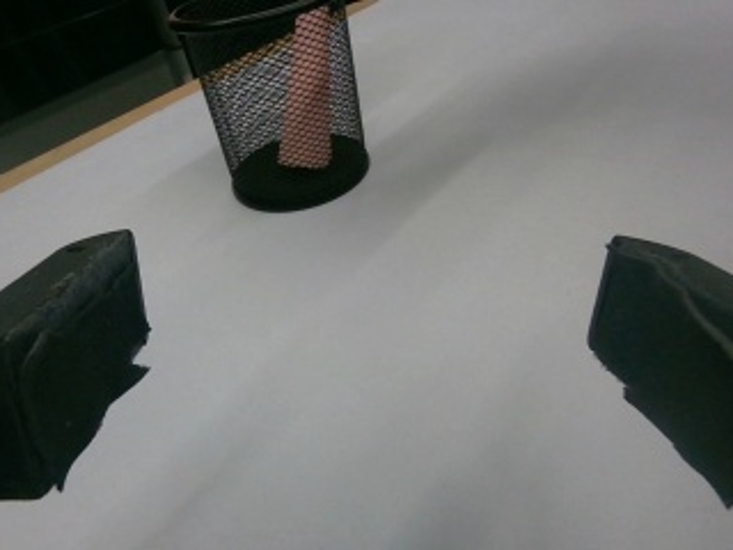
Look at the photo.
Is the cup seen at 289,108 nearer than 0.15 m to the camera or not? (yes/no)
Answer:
No.
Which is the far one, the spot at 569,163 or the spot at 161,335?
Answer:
The spot at 569,163.
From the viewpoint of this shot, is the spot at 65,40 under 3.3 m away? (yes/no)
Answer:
Yes.
